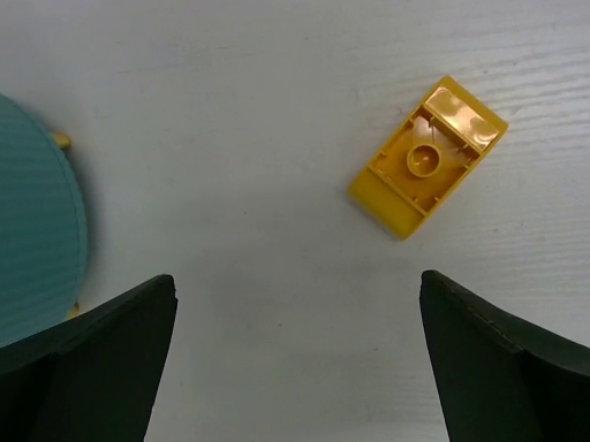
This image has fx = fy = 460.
Please identify which of the surface at (x=17, y=70) and the surface at (x=287, y=112) is nearest the camera. Answer in a sentence.
The surface at (x=287, y=112) is in front.
Checking: how far is the surface at (x=326, y=172) from my camera right now? Answer in a sentence.
I'd estimate 202 mm.
Guess how far the surface at (x=231, y=70) is from the lens. Answer in a sentence.
I'd say 208 mm.
Please tell me the depth of the surface at (x=47, y=267) as seen from the camera. Tell me briefly.
Depth: 193 mm.
Straight-line distance, the surface at (x=362, y=420) to the surface at (x=326, y=172)? Tell me briefly.
roughly 116 mm
From the viewpoint of this shot, is the surface at (x=36, y=282) under 300 mm away?
Yes.
